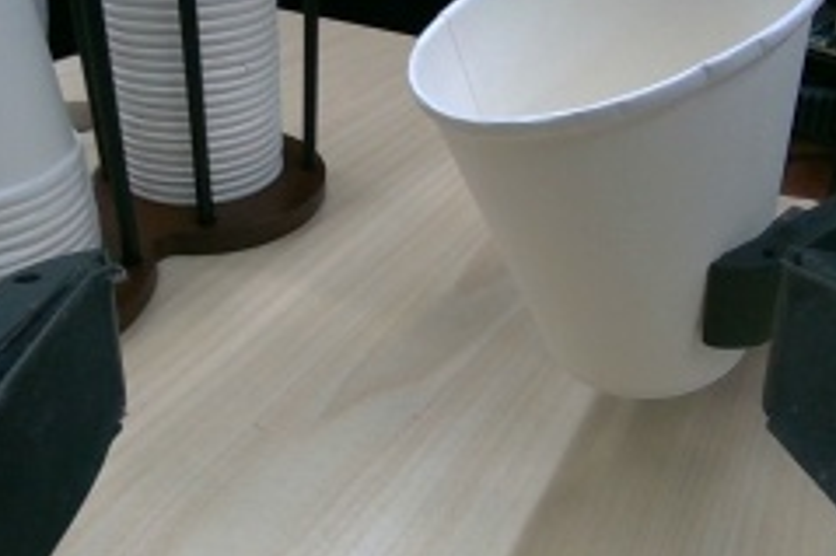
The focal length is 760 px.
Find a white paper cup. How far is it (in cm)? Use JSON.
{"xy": [610, 64], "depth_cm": 18.5}
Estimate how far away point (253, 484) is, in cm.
21.6
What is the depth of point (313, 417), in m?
0.238
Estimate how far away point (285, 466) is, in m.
0.222
